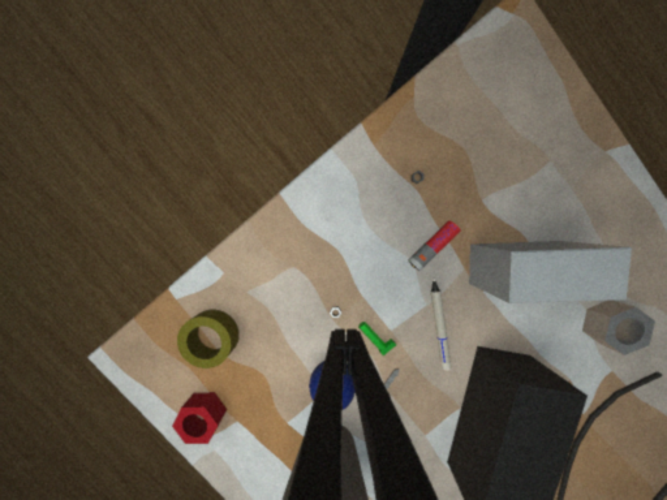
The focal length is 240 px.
Query: Report the depth value at the pen at (x=440, y=326). Reply in plain English.
Result: 22.6 cm from the camera.
Query: I'm trying to tell which is farther from the camera, the nut at (x=194, y=423) or the block at (x=550, y=271). Reply in plain English.
Result: Probably the nut.
Query: Depth comparison between point (x=266, y=91) and point (x=555, y=482): which is farther? Reply in plain English.
Result: Point (x=266, y=91) is more distant.
Query: is the hex key at (x=375, y=339) more distant from the lens than point (x=516, y=300)
Write 1 for yes and 0 for no.
Result: 1
Query: Need to know the nearer one: point (x=257, y=487) or the battery at (x=434, y=245). Reply in plain English.
Result: Looks like the battery at (x=434, y=245).
